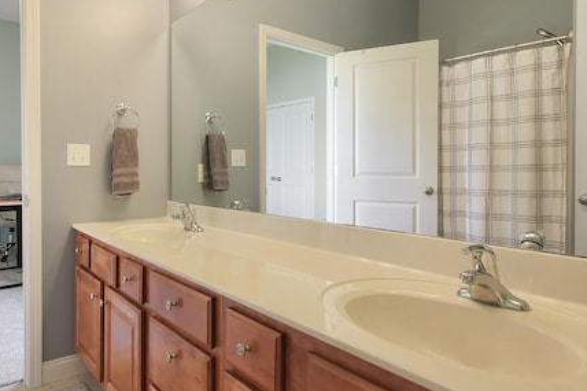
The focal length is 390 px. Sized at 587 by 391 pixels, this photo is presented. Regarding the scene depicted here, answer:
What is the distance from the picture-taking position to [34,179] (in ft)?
5.88

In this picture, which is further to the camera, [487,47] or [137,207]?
[137,207]

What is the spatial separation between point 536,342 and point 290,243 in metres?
0.88

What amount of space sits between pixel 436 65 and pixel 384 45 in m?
0.19

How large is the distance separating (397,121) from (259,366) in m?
0.80

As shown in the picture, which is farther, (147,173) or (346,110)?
(147,173)

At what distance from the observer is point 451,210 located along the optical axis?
115 centimetres

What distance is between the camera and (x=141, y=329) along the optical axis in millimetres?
1338

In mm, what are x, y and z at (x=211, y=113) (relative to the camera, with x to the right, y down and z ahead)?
(-440, -441, 2037)

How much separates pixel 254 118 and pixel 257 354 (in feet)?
3.83

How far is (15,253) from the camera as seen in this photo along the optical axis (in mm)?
4246

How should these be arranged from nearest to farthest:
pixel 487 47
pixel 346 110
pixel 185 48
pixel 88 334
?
pixel 487 47
pixel 346 110
pixel 88 334
pixel 185 48

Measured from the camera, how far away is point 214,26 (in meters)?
1.96

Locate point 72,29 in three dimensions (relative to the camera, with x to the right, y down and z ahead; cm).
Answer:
(-115, -86, 187)

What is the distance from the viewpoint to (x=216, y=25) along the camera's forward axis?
1.95 m

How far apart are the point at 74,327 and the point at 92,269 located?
18.9 inches

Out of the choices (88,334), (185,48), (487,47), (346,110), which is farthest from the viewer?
(185,48)

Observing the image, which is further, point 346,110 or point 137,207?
point 137,207

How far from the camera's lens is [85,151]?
196 centimetres

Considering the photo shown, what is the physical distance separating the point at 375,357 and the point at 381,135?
799mm

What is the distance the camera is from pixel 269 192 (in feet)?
5.52

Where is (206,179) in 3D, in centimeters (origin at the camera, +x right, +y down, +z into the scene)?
(-47, -9, 205)

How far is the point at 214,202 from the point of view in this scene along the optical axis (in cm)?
199
